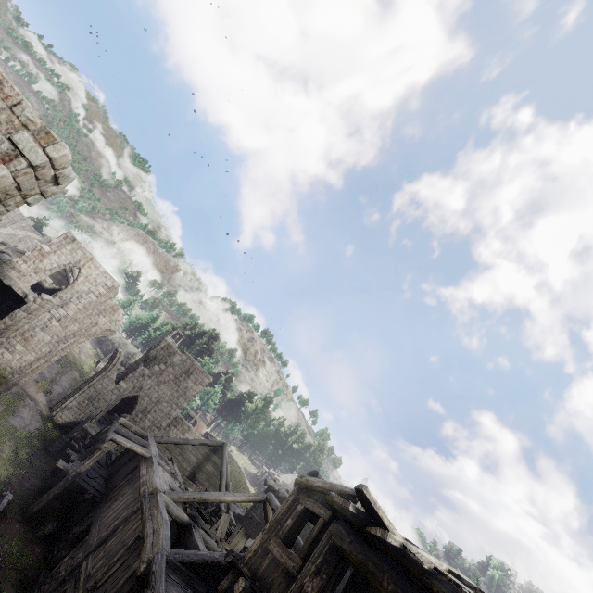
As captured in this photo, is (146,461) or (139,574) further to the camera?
(146,461)

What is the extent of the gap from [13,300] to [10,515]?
16.5 metres

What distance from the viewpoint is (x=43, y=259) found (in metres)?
25.0

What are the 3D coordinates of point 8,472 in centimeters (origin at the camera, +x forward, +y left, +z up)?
(1620, 1572, -960)

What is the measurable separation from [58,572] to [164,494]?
4.69 m

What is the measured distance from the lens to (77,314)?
84.9ft

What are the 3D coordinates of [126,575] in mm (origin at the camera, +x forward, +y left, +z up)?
(9562, 5483, -9010)

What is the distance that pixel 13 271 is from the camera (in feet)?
71.5

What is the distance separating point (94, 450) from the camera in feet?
59.7

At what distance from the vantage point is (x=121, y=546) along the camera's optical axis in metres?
11.3

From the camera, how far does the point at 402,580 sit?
214 inches

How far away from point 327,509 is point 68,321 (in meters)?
27.3

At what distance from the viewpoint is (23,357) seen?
2388cm

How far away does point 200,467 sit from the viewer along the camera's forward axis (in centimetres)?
2305

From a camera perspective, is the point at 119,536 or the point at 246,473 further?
the point at 246,473

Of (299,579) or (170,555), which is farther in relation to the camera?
(170,555)

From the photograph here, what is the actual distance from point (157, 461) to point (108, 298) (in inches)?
655

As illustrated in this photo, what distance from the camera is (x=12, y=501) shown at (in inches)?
592

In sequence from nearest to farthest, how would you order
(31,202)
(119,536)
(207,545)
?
(31,202)
(119,536)
(207,545)

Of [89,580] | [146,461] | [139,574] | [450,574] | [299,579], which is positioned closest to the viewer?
[450,574]

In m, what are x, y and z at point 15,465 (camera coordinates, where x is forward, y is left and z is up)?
(16.94, 16.06, -9.66)

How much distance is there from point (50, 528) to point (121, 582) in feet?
31.0

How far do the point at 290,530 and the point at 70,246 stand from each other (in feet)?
94.5
